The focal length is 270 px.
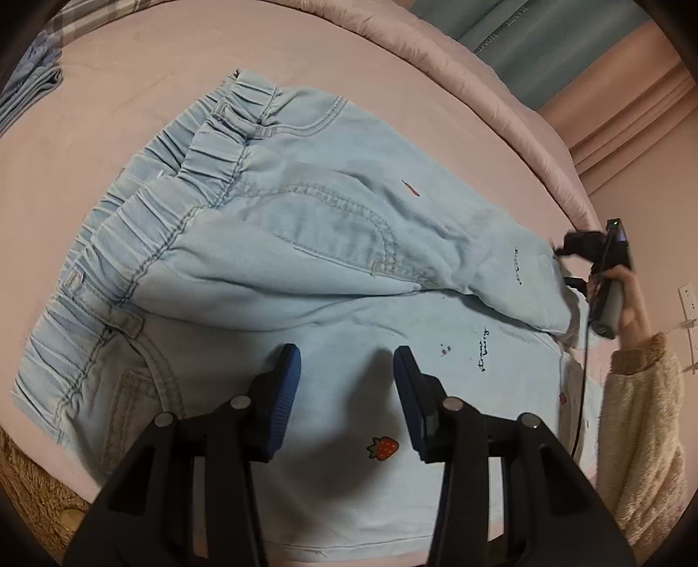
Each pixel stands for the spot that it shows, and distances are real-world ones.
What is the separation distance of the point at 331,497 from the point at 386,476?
3.1cm

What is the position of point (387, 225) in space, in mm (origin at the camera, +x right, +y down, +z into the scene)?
(21, -34, 147)

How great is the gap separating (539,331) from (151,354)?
0.327 m

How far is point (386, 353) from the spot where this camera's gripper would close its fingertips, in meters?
0.021

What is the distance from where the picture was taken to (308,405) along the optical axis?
112mm

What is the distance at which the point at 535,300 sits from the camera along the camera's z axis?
0.213 metres

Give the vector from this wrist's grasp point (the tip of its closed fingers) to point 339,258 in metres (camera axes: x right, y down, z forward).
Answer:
(-0.005, -0.049, 0.007)

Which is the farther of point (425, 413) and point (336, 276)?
point (336, 276)

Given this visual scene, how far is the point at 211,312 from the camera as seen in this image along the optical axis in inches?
4.07

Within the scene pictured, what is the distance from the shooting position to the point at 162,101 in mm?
132

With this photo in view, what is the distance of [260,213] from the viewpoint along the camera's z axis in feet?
0.417

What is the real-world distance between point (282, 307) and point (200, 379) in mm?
50

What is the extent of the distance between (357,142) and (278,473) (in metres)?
0.214

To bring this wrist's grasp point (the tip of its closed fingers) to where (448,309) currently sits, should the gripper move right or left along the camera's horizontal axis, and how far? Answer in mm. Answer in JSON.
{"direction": "right", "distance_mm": 69}

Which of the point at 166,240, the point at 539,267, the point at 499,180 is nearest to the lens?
the point at 166,240

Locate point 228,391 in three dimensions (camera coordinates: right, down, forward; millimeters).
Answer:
(-51, 44, 99)

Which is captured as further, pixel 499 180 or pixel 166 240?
pixel 499 180

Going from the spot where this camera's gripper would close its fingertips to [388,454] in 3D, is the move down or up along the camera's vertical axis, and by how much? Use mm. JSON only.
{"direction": "down", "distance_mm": 50}

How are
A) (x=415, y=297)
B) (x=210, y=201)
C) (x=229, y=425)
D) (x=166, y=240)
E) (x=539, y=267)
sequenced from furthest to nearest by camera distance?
(x=539, y=267)
(x=415, y=297)
(x=210, y=201)
(x=166, y=240)
(x=229, y=425)

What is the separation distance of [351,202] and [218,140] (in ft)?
0.266

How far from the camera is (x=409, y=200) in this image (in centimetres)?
16.5

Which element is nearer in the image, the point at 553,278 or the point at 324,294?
the point at 324,294

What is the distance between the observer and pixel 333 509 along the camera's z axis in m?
0.093

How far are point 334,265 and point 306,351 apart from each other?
0.044 meters

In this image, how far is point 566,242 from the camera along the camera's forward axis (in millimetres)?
297

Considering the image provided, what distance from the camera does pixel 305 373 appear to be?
0.385ft

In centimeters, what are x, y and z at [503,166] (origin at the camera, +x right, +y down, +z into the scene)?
(27.9, -21.8, 39.4)
